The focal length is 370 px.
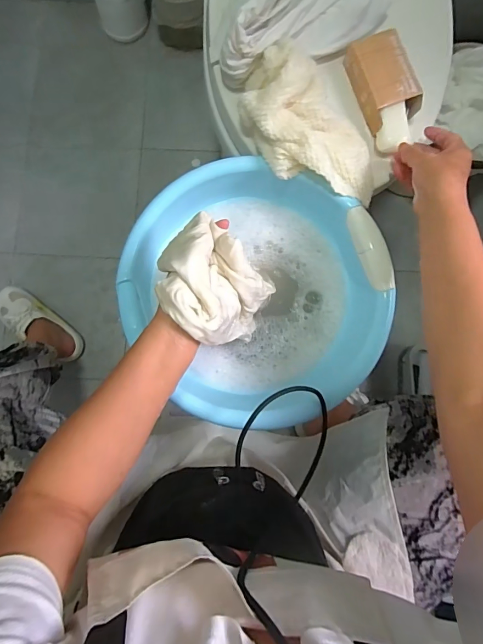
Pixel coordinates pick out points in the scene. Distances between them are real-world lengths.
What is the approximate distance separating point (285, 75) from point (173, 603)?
0.521 meters

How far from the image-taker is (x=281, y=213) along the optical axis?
547 millimetres

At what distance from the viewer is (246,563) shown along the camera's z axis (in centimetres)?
34.0

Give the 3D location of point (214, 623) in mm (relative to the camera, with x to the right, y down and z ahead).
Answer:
(-17, 175, 239)

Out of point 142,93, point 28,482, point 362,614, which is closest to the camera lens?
point 362,614

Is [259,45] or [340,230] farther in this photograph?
[340,230]

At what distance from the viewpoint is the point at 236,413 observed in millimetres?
476

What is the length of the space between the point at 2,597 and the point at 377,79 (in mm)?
623

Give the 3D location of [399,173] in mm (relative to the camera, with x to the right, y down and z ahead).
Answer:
(211, -202, 497)

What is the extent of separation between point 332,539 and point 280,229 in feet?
1.316

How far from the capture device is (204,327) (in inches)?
13.89

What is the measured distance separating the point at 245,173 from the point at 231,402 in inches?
12.14

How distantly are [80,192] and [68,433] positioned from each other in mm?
728

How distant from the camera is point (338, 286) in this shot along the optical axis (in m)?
0.553

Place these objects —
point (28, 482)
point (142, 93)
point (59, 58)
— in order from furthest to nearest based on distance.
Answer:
point (142, 93) > point (59, 58) > point (28, 482)

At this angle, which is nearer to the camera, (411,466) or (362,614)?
(362,614)

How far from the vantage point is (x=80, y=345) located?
34.57 inches

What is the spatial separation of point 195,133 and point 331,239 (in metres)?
0.696

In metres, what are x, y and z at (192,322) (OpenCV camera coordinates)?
(-0.047, -0.002, 0.349)

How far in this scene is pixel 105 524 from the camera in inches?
18.87

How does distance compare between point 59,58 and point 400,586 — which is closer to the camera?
point 400,586

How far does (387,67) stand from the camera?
1.527 feet

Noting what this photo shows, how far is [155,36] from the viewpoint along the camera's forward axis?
0.922 m
